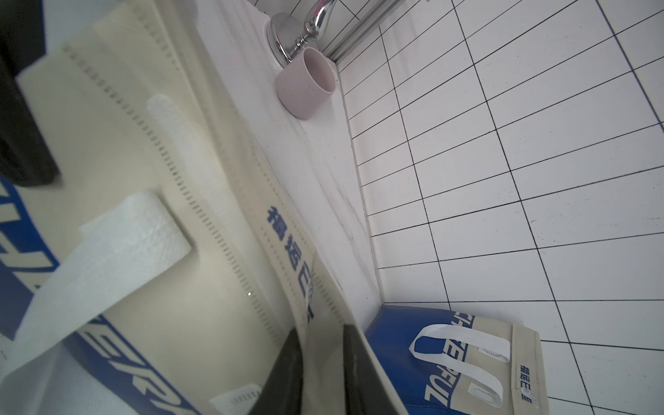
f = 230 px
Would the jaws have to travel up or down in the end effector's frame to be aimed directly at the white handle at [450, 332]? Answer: Down
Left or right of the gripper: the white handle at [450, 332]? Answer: Right
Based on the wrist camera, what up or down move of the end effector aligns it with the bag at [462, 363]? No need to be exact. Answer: Down by 9 inches
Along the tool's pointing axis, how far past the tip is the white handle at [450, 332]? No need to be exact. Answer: 7 inches
